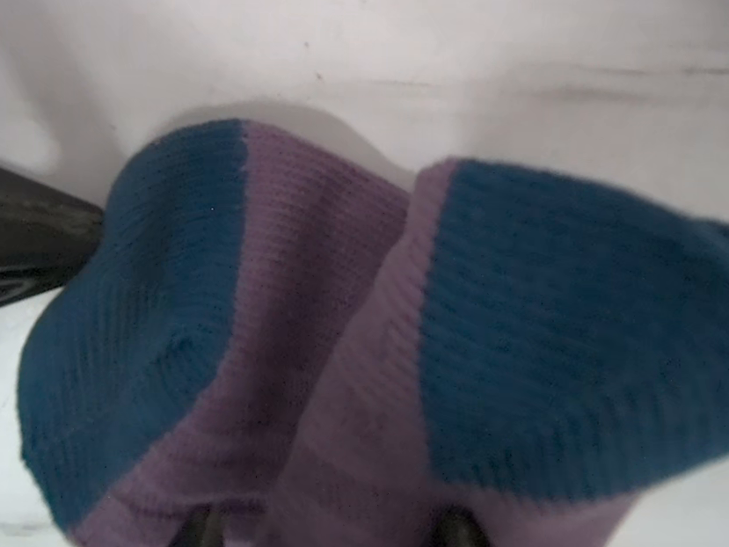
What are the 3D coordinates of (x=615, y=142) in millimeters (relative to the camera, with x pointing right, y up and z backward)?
(49, 25, -118)

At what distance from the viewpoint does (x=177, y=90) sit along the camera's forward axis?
0.362ft

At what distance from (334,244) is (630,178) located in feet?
0.20

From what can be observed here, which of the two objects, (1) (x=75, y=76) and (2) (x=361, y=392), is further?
(1) (x=75, y=76)

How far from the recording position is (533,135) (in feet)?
0.38

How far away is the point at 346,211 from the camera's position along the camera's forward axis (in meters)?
0.11

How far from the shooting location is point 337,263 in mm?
113

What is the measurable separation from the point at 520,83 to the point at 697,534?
0.328 ft

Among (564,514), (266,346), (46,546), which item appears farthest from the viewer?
(46,546)

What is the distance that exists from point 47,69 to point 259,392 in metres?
0.07

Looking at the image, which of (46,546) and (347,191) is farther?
(46,546)

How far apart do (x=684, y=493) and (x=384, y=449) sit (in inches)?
3.34

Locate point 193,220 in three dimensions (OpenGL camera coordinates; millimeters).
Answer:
(-31, 9, -103)

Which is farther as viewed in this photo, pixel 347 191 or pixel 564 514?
pixel 347 191

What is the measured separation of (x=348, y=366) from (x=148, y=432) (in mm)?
40

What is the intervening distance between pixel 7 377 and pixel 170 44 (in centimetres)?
7.4

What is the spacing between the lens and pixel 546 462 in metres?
0.08

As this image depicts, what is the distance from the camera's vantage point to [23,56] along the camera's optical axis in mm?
107

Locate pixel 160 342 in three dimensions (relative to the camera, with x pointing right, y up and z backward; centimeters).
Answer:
(-3.6, -1.1, -10.2)

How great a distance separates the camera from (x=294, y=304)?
0.11m

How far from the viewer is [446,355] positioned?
81mm

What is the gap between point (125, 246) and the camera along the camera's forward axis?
102 millimetres

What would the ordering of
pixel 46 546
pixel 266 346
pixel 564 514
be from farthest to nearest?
pixel 46 546, pixel 266 346, pixel 564 514
